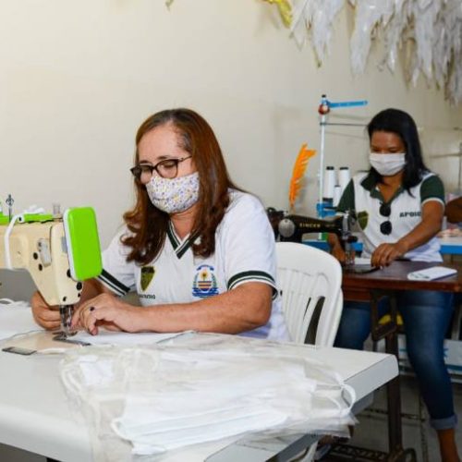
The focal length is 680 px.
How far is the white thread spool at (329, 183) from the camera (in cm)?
363.3
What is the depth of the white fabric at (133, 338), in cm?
130.2
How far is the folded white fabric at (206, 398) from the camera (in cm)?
89.8
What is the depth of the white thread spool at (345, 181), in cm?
372.9
